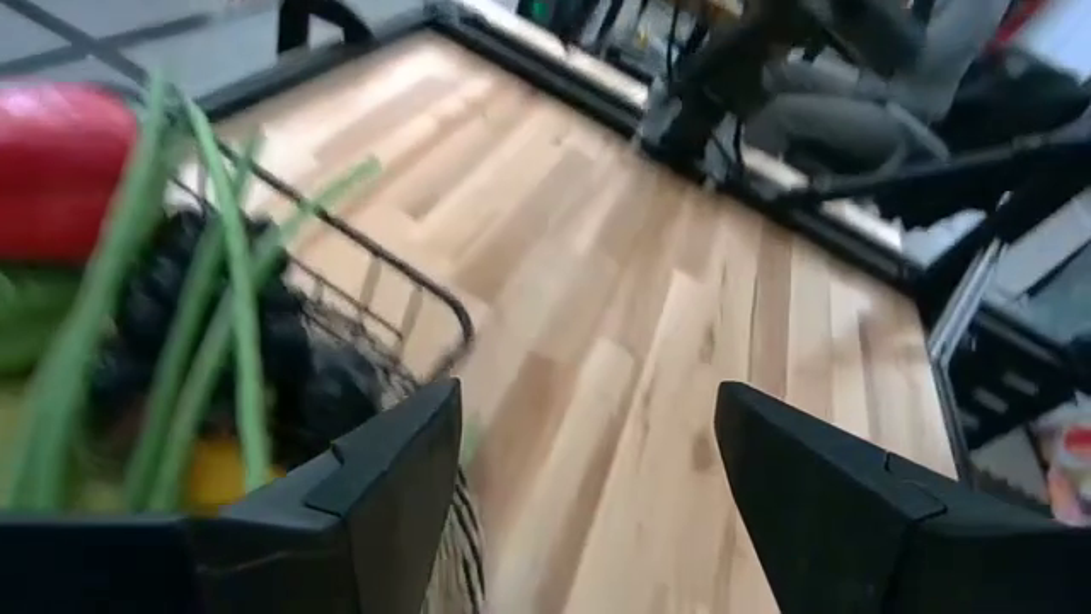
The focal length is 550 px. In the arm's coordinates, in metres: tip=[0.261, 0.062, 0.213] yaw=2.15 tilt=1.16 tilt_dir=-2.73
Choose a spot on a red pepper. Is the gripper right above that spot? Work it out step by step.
Red pepper: at (70, 127)
Spot straight below the gripper: below the image
Error right in the image ≈ -0.178 m
Error up in the image ≈ 0.130 m
Image right, in the arm's axes = (cos(yaw), sin(yaw)) = (cos(2.15), sin(2.15)) = (-0.547, 0.837)
Image up, in the arm's axes = (-sin(yaw), cos(yaw)) = (-0.837, -0.547)
Move = error right × image right + error up × image up = -0.178 × (-0.547, 0.837) + 0.130 × (-0.837, -0.547) = (-0.011, -0.220) m
New position = tip + move = (0.261, 0.062) + (-0.011, -0.220) = (0.250, -0.158) m
Length of the move = √((-0.011)² + (-0.220)²) = 0.220 m
Lined up (within 0.02 m)? 0.220 ≥ 0.02, so no
